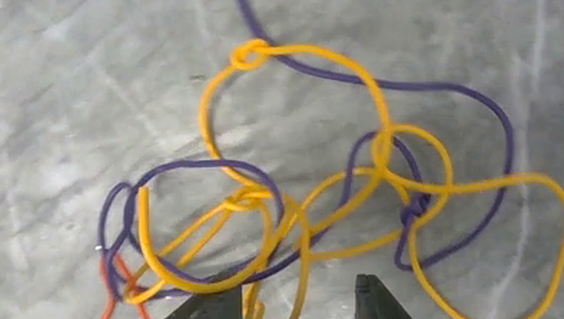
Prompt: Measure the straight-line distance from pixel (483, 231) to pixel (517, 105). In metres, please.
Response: 0.04

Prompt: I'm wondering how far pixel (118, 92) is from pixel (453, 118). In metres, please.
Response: 0.10

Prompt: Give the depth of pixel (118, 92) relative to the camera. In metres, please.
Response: 0.19

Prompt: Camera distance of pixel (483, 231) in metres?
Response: 0.17

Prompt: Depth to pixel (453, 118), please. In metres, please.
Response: 0.17

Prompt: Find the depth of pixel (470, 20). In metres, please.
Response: 0.17

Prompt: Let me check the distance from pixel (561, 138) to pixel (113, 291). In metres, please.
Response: 0.14

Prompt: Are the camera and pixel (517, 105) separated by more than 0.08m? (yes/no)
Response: yes

